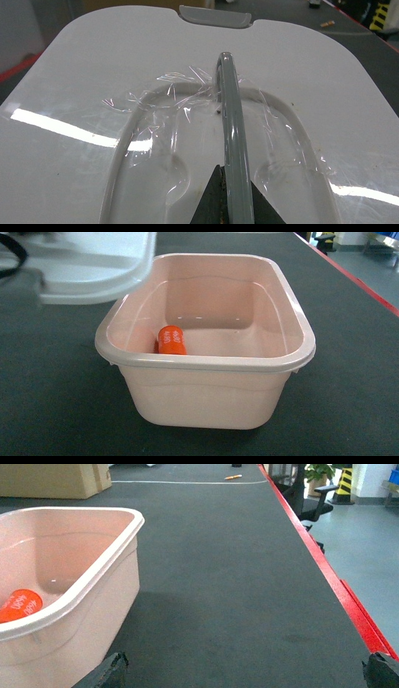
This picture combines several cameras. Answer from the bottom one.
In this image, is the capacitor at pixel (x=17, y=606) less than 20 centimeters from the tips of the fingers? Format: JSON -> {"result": false}
